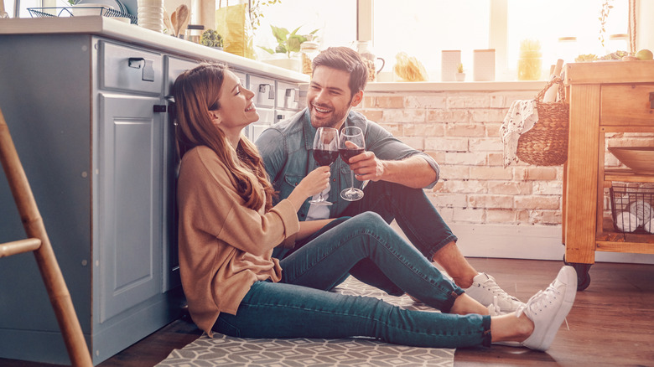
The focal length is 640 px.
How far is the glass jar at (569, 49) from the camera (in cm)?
320.7
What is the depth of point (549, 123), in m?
2.646
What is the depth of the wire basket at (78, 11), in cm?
209.6
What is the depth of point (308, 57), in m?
3.334
